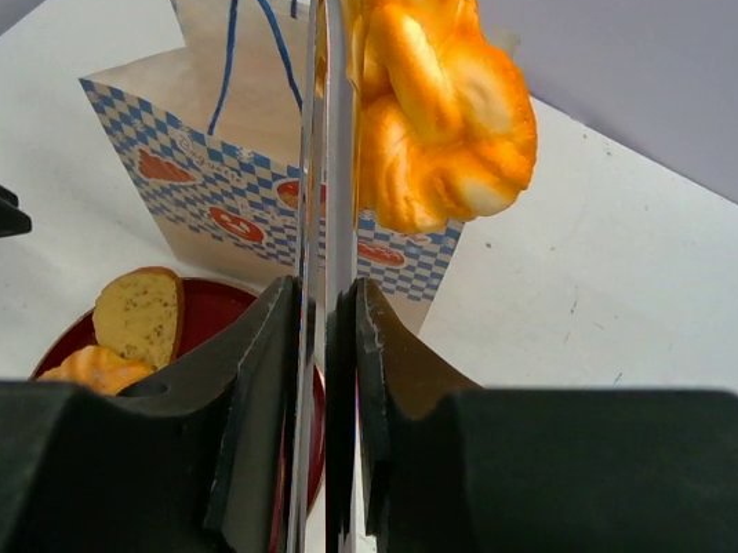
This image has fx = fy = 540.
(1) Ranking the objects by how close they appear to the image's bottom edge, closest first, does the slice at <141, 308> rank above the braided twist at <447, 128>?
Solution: yes
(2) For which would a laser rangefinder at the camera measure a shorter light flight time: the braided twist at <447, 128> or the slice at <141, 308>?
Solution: the braided twist
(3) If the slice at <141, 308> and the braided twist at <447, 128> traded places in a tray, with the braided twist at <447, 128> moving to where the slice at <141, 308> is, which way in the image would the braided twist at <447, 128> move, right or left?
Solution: left
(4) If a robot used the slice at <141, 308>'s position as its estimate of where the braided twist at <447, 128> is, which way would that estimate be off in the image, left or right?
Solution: left
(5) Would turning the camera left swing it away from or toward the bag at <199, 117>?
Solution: toward
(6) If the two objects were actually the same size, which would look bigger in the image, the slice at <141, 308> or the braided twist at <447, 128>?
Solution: the braided twist
